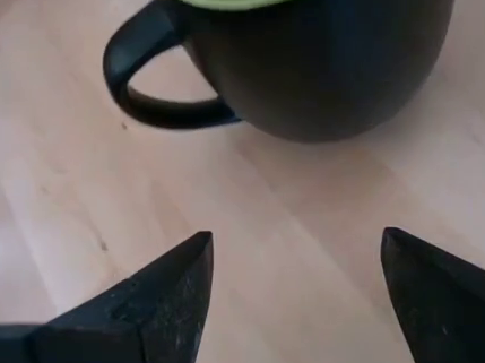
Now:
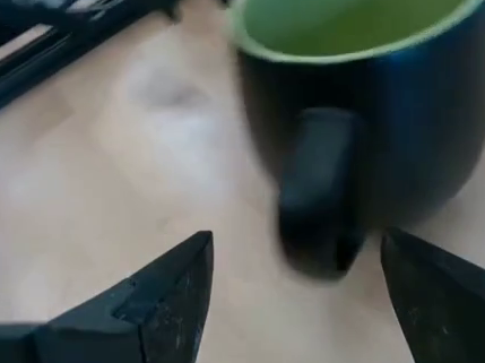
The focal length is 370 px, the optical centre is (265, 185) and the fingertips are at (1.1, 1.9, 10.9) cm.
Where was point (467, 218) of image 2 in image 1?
[410, 132]
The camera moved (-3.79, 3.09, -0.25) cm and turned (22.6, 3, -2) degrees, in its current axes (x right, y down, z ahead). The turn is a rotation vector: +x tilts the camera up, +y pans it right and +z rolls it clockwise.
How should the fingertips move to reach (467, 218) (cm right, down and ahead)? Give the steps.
In image 1: (410, 132)
Lens distortion: small
With the camera's turn undone = (410, 132) rotated by (-22.6, -3, 2) degrees = (390, 285)
Parallax in x = 390 - 467 = -77 px
Pixels from centre = 390 - 265 = 125 px
Depth = (focal length * move right - pixels from centre * move ahead) / parallax = (370 * (-3.79) - 125 * (-0.25)) / (-77) = (-1402.3 - (-31.25)) / (-77) = -1371.05 / (-77) = 17.8 cm
Right of the camera = (x - centre x) * depth / focal length = (467 - 265) * 17.8 / 370 = 9.7 cm
Down from the camera = (y - centre y) * depth / focal length = (218 - 185) * 17.8 / 370 = 1.6 cm
Offset = (right, down, depth) - fingertips = (9.7, 1.6, 17.8) - (1.1, 1.9, 10.9) = (8.6, -0.3, 6.9) cm
Between the fingers? no
